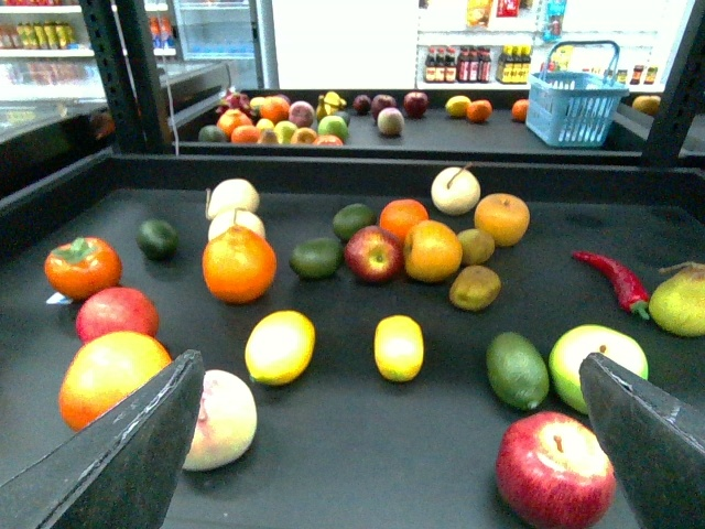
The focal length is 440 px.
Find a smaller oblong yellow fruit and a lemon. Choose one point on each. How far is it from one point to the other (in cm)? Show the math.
Smaller oblong yellow fruit: pixel (399, 348), depth ≈ 47.5 cm
Lemon: pixel (280, 346), depth ≈ 47.0 cm
Gap in the image plane ≈ 12.8 cm
Depth gap = 47.5 - 47.0 = 0.5 cm
Straight-line distance = sqrt(gap in the image plane^2 + depth gap^2) = sqrt(12.8^2 + 0.5^2) = 12.8 cm
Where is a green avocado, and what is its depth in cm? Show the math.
Pixel: (517, 369)
Opposite edges: (487, 371), (548, 371)
Span in pixels = 548 - 487 = 61 px
Real span ≈ 5.9 cm
Depth = focal length * real span / span in pixels = 440 * 5.9 / 61 = 42.6 cm
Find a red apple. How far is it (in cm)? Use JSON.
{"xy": [554, 472], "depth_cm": 31.2}
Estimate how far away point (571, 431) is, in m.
0.342
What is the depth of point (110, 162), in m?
0.948
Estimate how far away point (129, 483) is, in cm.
7.2
